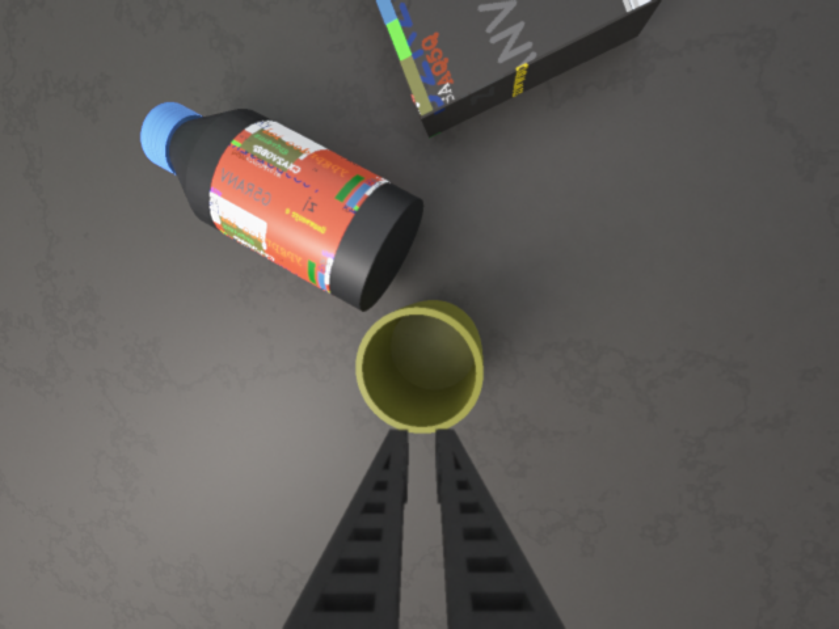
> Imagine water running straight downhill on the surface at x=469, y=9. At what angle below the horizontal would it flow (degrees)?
0 deg
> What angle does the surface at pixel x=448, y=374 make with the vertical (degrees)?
90 deg
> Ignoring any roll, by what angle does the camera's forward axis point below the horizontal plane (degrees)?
78 deg
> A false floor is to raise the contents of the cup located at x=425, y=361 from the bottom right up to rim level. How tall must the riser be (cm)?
4.5 centimetres
